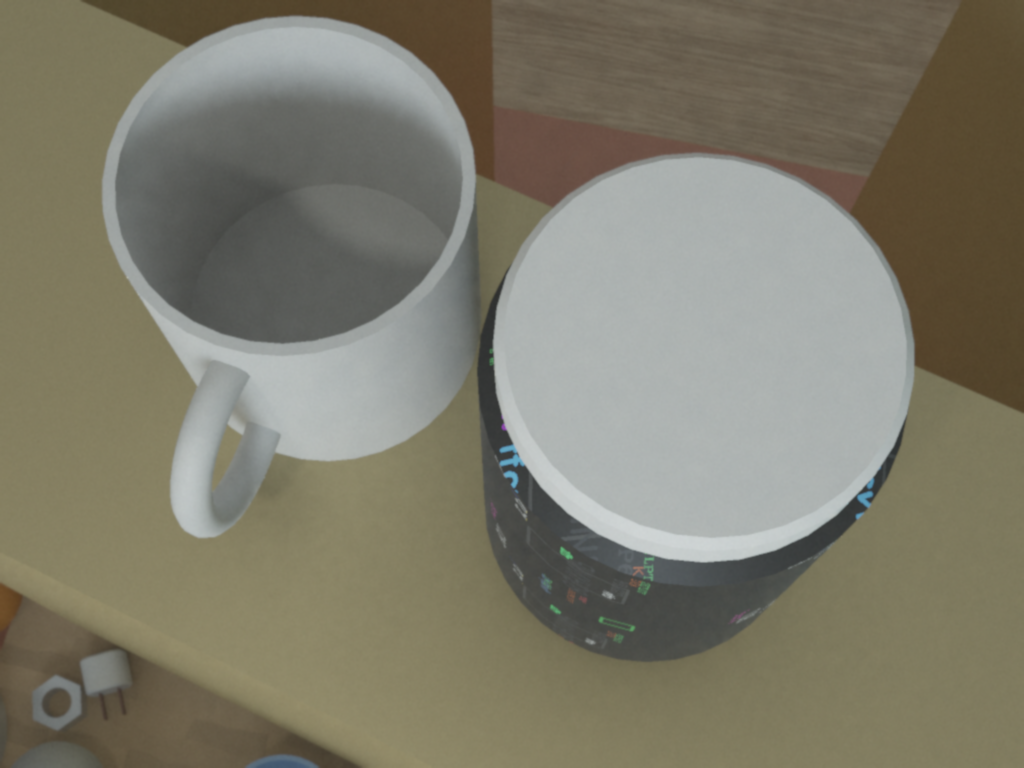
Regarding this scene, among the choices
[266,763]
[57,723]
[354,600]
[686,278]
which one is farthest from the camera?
[57,723]

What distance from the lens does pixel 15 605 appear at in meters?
1.008

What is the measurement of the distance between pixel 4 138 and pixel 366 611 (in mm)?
187

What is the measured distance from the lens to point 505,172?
114.8cm

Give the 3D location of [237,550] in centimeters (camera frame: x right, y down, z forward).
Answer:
(-7.8, 4.7, 42.3)

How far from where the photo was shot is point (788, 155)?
208.6cm

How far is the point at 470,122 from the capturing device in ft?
3.022

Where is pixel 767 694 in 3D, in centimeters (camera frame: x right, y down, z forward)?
(7.0, 8.5, 41.1)

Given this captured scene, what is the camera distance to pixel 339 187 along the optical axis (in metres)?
0.453

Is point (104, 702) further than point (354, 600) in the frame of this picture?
Yes

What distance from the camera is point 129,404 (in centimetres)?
43.6

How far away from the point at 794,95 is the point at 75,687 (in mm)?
1440

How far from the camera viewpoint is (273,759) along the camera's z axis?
3.024ft

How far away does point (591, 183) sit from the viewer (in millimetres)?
302

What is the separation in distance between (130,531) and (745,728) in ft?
0.592

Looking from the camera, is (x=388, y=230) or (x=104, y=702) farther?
(x=104, y=702)

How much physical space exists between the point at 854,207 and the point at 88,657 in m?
0.586
